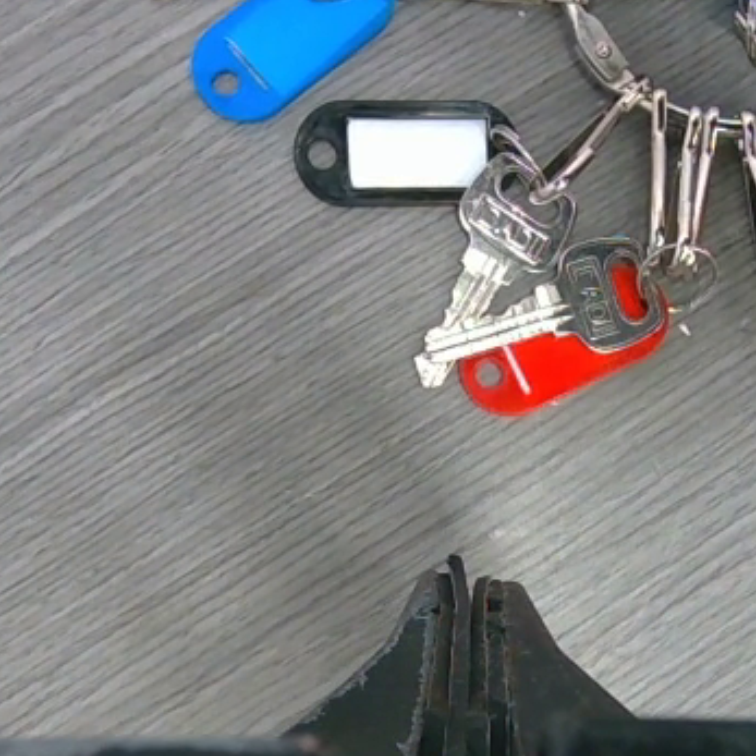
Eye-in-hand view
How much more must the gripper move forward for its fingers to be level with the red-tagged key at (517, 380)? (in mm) ~57 mm
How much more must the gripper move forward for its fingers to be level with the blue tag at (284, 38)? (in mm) ~108 mm
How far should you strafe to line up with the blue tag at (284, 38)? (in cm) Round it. left: 4 cm
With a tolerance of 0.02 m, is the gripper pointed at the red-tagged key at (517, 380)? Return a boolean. true
